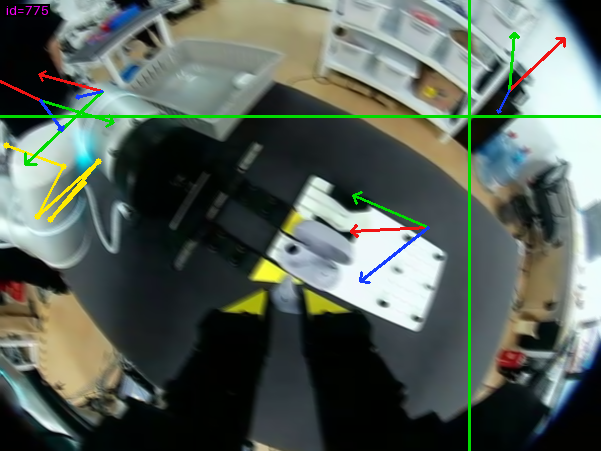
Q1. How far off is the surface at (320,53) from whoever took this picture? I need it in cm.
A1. 153.8

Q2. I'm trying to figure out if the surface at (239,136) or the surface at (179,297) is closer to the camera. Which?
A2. surface at (179,297)

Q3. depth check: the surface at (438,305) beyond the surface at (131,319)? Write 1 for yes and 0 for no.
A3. 1

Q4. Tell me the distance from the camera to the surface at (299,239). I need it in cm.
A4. 15.7

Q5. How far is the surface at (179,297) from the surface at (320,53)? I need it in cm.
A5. 217.9

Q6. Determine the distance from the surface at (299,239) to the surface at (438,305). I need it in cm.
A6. 34.4

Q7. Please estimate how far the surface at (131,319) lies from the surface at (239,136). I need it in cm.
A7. 40.2

